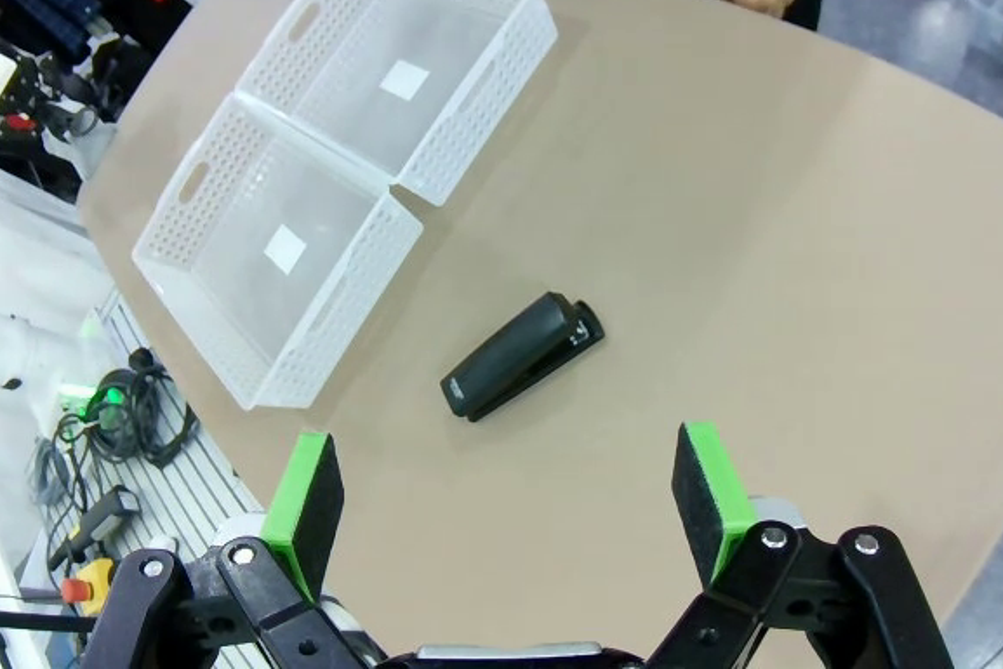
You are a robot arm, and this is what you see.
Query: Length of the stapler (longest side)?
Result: 12.1 cm
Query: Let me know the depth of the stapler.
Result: 42.2 cm
